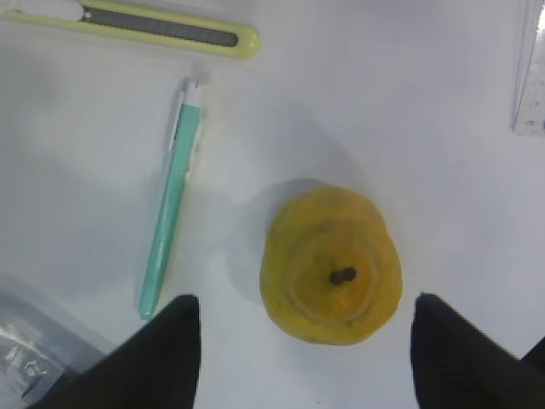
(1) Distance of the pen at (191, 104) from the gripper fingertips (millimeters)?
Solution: 136
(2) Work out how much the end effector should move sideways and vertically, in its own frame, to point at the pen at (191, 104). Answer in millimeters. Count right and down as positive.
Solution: (-54, -41)
